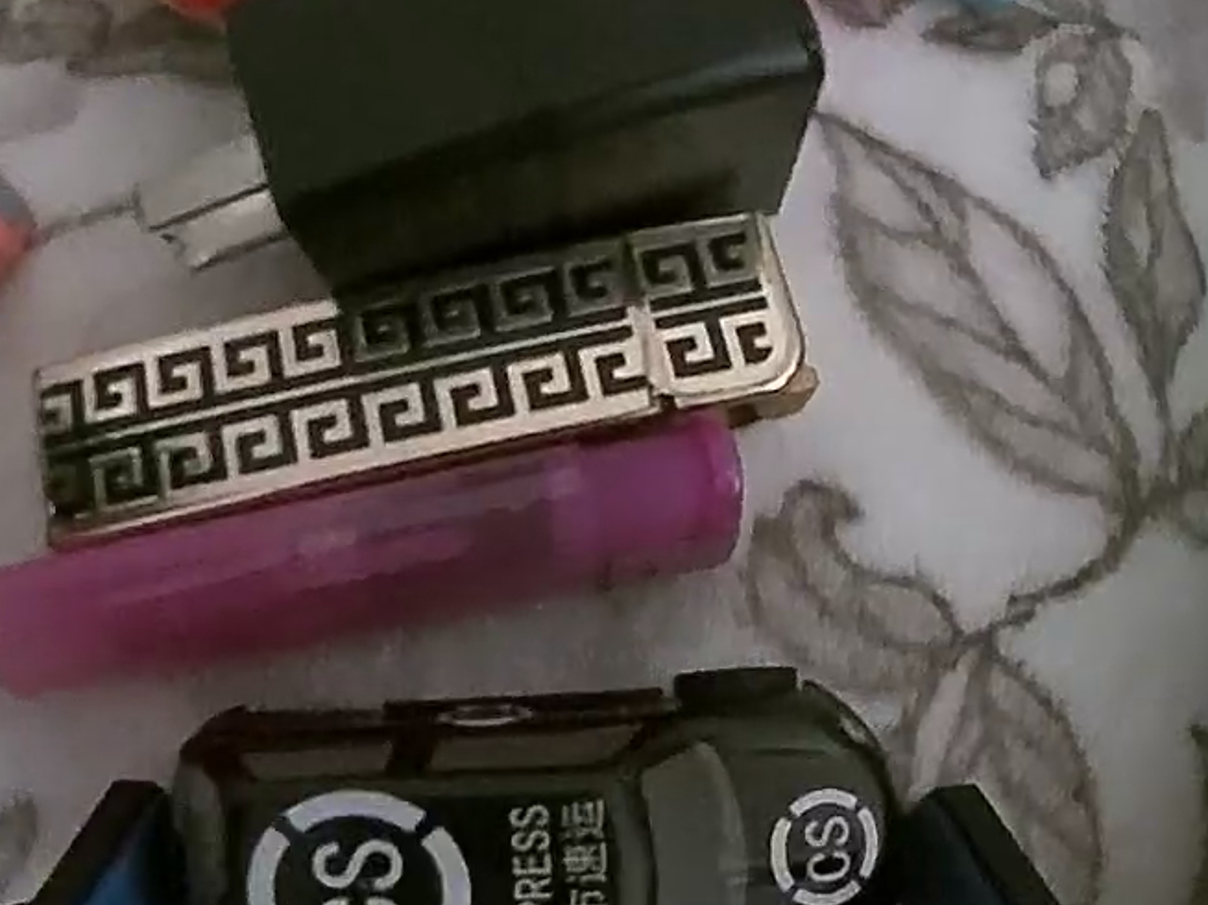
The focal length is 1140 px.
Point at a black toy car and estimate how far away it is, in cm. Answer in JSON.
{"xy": [531, 863], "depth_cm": 9.1}
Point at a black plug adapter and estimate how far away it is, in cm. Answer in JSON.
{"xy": [531, 78], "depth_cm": 9.3}
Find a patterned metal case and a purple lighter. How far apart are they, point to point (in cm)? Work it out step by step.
Patterned metal case: at (422, 374), depth ≈ 11.1 cm
Purple lighter: at (346, 569), depth ≈ 10.7 cm
Gap in the image plane ≈ 2.0 cm
Depth gap = 11.1 − 10.7 = 0.4 cm
Distance = √(gap in the image plane² + depth gap²) = √(2.0² + 0.4²) = 2.0 cm
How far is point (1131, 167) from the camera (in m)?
0.131
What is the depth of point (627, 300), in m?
0.112
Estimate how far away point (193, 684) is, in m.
0.120
